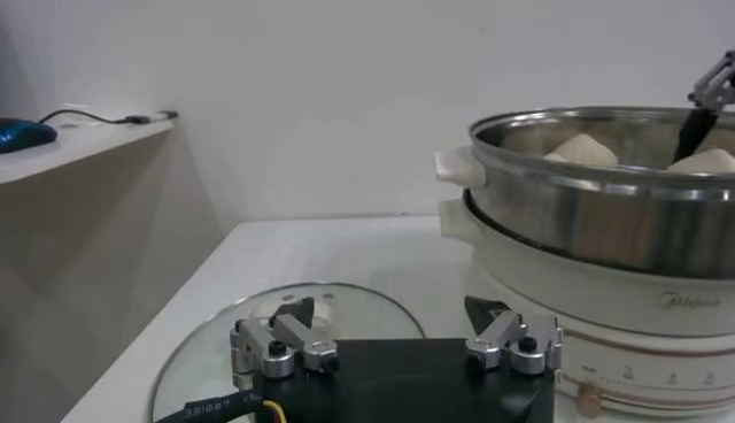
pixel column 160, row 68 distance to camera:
25.6 inches.
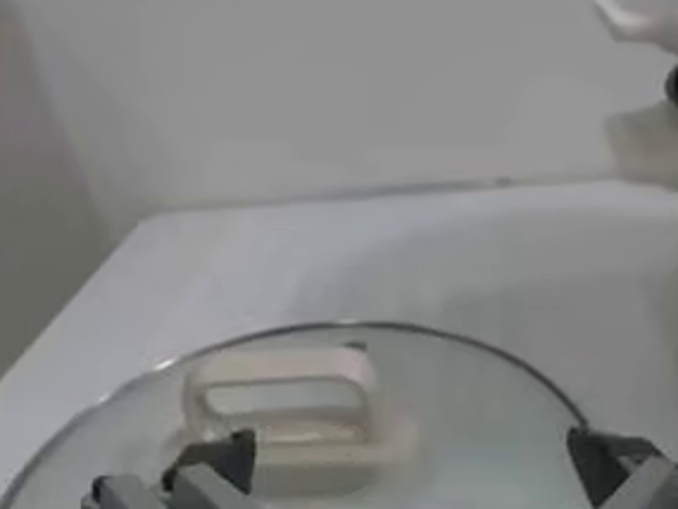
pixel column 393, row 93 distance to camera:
26.0 inches.
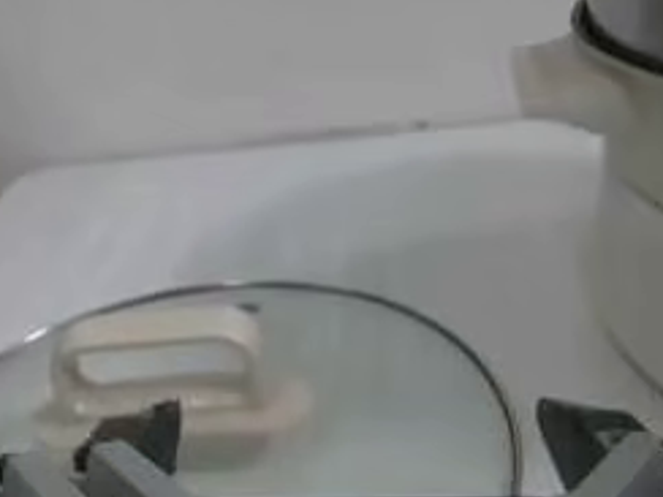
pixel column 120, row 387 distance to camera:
14.5 inches.
